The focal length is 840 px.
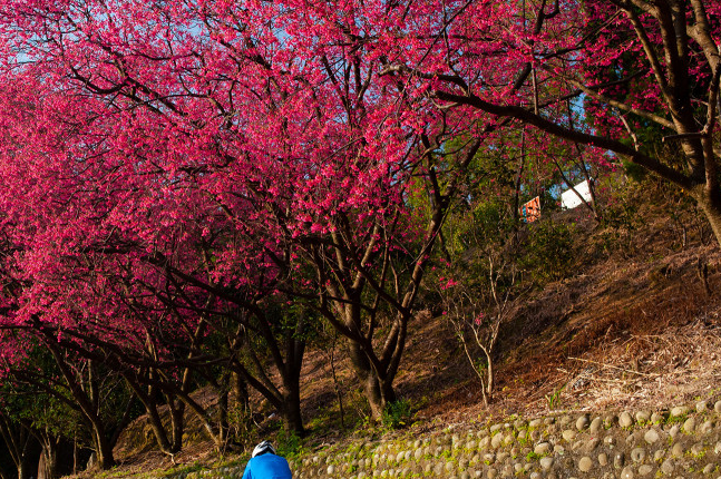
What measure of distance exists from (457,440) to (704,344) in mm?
2823

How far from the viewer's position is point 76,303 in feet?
49.0

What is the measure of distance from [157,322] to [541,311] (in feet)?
26.2

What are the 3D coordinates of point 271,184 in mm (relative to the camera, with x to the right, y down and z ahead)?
(-1238, -761, 11600)

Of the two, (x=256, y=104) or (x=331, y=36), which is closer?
(x=331, y=36)

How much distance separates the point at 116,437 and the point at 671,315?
18464mm

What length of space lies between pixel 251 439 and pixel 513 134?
7971 millimetres

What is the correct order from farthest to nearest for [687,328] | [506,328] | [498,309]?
1. [506,328]
2. [498,309]
3. [687,328]

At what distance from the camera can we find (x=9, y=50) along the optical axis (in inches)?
525

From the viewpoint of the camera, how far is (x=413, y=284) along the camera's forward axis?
1258 cm

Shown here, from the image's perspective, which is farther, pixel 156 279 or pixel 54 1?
pixel 156 279

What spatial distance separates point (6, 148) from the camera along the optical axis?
1491 cm

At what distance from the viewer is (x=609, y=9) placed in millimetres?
12953

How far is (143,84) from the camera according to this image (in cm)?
1249

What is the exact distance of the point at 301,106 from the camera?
11.1 m

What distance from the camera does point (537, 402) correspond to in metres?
9.99

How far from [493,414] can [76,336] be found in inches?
368

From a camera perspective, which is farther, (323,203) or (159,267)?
(159,267)

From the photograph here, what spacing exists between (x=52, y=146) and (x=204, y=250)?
10.8 feet

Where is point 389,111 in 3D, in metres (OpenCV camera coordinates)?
(0.31, -1.41, 9.46)

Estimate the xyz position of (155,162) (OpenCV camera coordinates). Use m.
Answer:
(-2.95, -1.12, 11.97)

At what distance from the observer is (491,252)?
12644 millimetres

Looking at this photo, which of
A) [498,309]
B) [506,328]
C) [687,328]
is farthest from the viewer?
[506,328]
